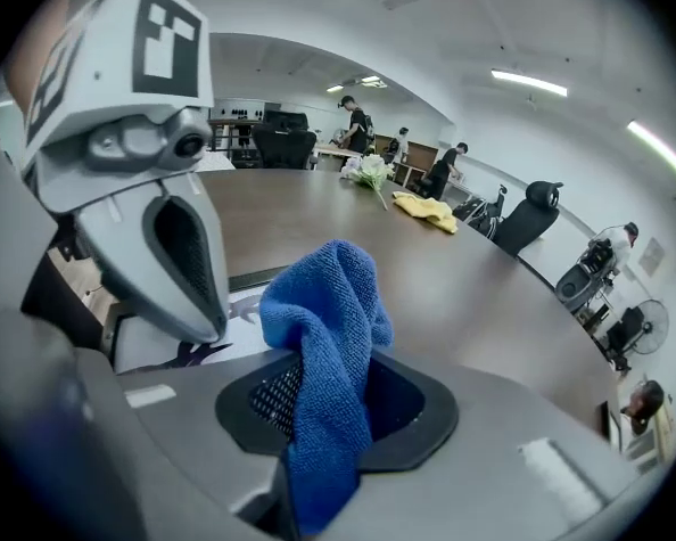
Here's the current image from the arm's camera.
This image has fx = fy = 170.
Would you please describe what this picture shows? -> A gripper holds a blue cloth at a brown table in an office-like room, with another gripper on the left and several people in the background.
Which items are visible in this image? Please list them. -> Cloths, flowers, table, chairs, fan, people, grippers
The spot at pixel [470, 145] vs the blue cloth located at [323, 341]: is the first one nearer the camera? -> no
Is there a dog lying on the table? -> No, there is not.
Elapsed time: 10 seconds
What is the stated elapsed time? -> The stated elapsed time is 10 seconds.
